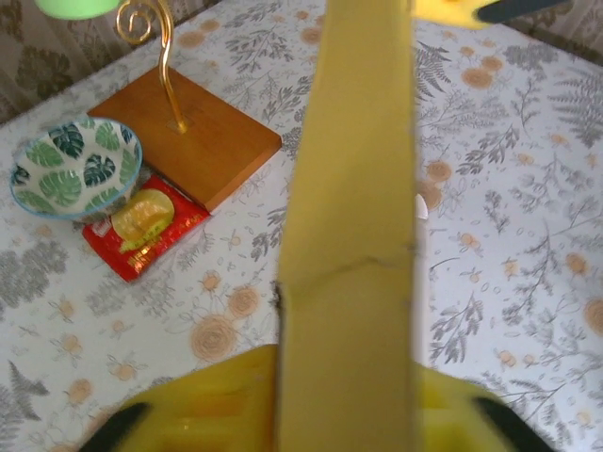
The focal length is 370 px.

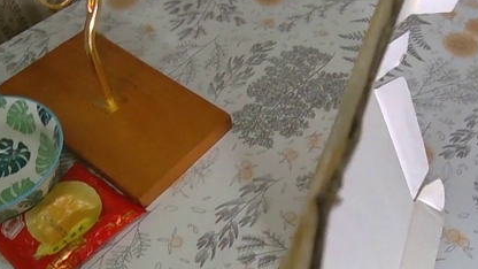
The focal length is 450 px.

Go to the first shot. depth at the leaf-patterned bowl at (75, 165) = 0.398 metres
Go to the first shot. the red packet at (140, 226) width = 0.063 metres
